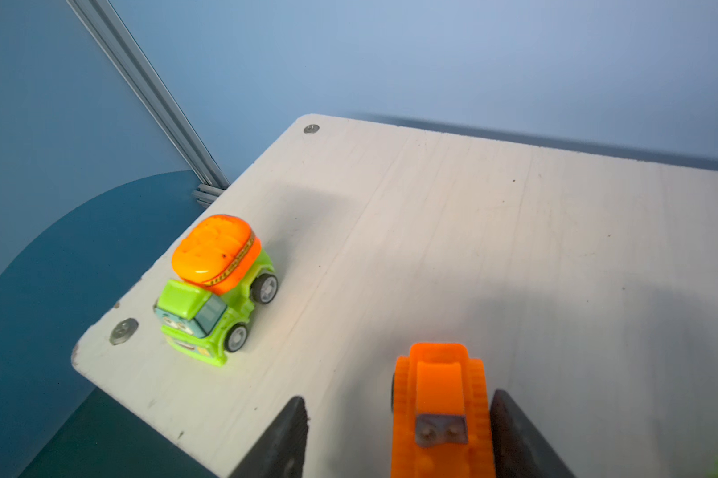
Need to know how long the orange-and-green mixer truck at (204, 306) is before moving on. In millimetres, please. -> 53
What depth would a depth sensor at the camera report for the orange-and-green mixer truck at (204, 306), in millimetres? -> 108
